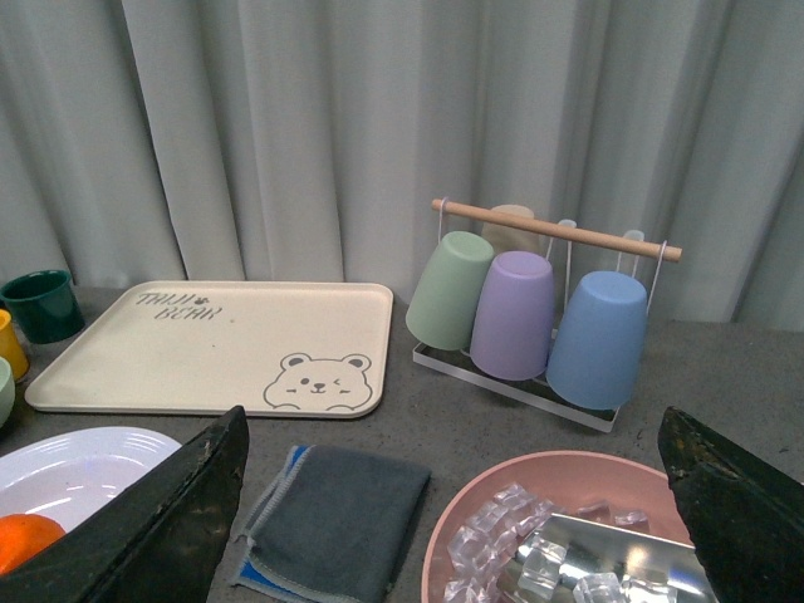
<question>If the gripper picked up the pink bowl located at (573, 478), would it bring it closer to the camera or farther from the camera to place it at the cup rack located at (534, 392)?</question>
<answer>Farther</answer>
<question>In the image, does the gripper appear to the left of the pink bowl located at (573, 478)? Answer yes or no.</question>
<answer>Yes</answer>
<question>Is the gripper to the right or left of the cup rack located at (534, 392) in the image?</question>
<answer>Left</answer>
